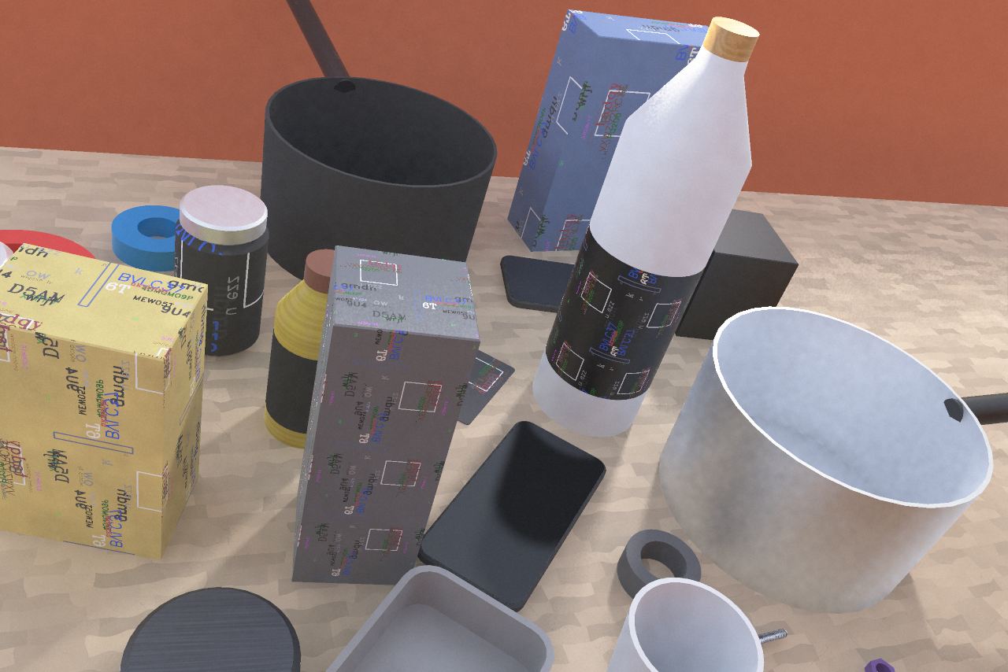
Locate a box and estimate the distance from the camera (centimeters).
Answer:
(381, 413), 43.4 centimeters

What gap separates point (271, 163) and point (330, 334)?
0.352 metres

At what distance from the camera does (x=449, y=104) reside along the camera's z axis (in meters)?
0.822

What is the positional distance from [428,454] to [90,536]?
203mm

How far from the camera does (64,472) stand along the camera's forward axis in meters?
0.459

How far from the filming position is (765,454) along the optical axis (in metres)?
0.545

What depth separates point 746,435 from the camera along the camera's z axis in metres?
0.554

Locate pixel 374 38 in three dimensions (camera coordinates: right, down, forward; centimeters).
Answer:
(-14.8, -34.1, 99.2)

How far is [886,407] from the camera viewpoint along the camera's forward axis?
68.6 centimetres

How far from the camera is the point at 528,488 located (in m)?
0.606

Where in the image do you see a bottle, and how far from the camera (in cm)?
(650, 238), 57.0 cm

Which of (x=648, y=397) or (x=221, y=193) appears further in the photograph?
(x=648, y=397)

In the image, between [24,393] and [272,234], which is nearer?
[24,393]

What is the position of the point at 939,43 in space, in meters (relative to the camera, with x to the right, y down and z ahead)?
(0.636, -0.428, 1.269)

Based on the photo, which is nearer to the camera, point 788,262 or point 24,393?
point 24,393

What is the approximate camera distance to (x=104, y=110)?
0.947 m

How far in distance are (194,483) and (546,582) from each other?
23.1 centimetres

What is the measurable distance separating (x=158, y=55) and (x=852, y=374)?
2.508ft

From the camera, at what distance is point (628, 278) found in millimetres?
590
